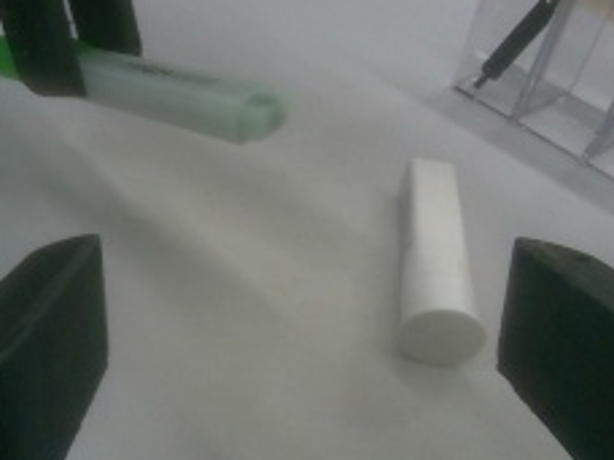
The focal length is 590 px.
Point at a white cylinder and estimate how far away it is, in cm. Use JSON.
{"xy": [442, 332], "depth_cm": 18.5}
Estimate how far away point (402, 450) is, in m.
0.173
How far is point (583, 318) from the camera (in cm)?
8.0
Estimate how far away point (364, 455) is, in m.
0.170
